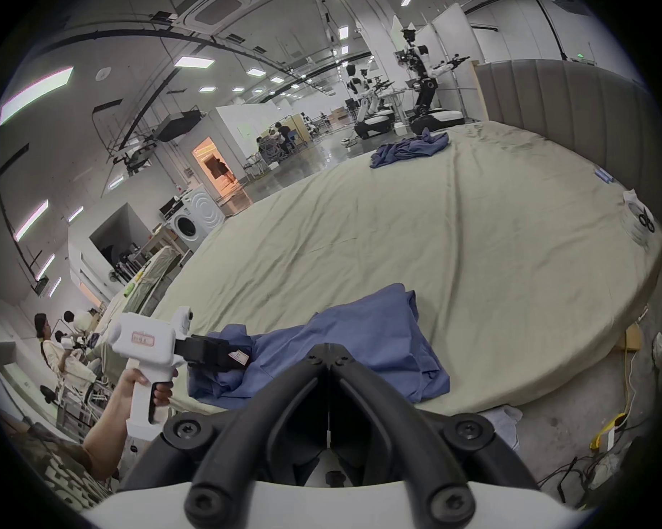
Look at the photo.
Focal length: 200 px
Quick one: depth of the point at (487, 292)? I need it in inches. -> I'd say 9.3 in.
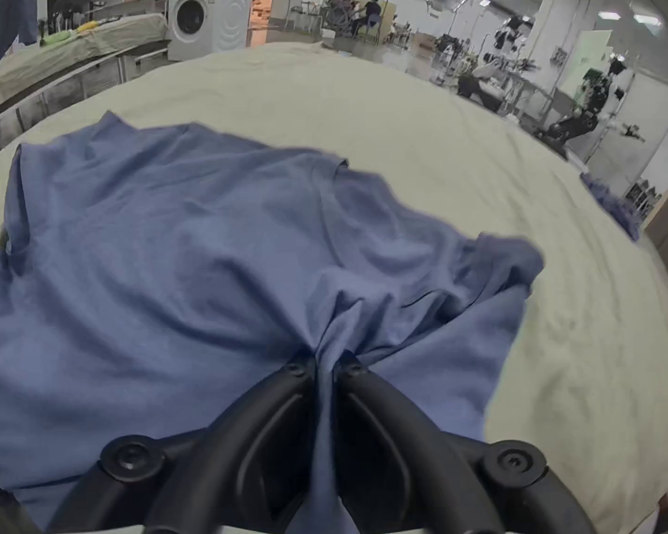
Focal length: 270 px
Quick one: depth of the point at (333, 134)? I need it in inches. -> I'd say 11.0 in.
